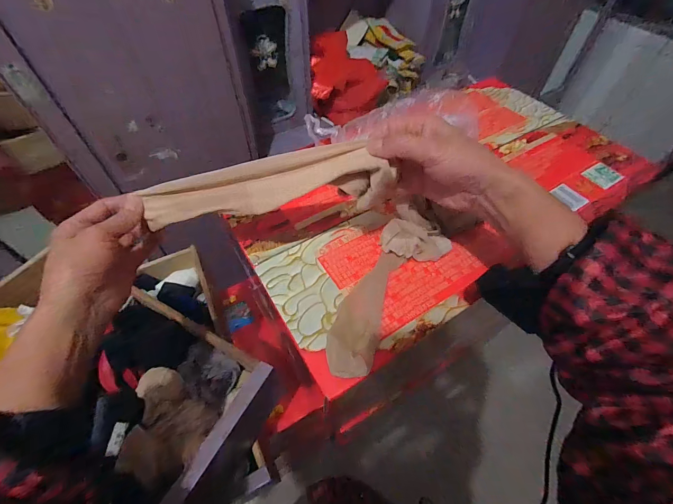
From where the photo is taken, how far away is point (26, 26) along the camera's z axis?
0.532m

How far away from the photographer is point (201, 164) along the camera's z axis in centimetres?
91.3

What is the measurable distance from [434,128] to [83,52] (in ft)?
2.285

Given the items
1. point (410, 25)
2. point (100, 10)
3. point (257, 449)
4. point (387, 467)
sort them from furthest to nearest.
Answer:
point (410, 25) > point (387, 467) > point (100, 10) > point (257, 449)

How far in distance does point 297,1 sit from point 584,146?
2.739ft

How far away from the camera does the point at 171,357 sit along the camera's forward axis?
514 mm

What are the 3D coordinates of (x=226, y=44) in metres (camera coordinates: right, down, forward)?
(-0.253, -0.477, 0.737)

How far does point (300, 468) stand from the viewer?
3.270ft

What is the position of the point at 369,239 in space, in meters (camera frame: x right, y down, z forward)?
(0.042, -0.016, 0.404)

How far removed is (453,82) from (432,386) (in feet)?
4.138

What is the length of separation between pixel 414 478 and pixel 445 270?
106.2 cm

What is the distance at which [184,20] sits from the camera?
66.1cm

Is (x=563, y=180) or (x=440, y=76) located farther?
(x=440, y=76)

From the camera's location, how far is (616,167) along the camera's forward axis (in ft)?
1.702

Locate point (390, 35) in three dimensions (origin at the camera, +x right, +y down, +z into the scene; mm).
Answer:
(218, -872, 1289)

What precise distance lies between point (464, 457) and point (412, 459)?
0.180m

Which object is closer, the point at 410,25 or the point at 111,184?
the point at 111,184

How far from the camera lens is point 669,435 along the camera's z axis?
0.204 metres

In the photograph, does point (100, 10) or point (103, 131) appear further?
point (103, 131)

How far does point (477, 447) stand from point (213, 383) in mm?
1070

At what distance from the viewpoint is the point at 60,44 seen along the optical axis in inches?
22.54

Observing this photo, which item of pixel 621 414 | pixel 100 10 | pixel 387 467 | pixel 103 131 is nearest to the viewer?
pixel 621 414

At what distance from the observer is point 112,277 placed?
283mm
